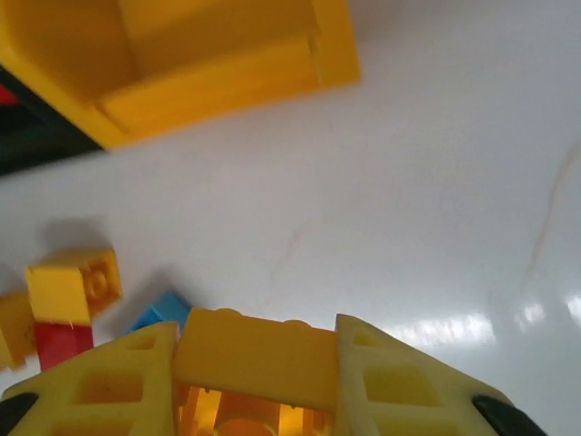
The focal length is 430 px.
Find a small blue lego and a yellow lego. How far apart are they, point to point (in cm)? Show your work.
Small blue lego: pixel (169, 307), depth: about 23.2 cm
Yellow lego: pixel (75, 283), depth: about 22.7 cm
Offset in the image plane: about 5.1 cm
Depth offset = 23.2 - 22.7 = 0.5 cm
Total distance = sqrt(offset in the image plane^2 + depth offset^2) = sqrt(5.1^2 + 0.5^2) = 5.1 cm
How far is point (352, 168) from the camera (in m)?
0.201
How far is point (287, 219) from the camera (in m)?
0.216
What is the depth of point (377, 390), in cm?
7.2
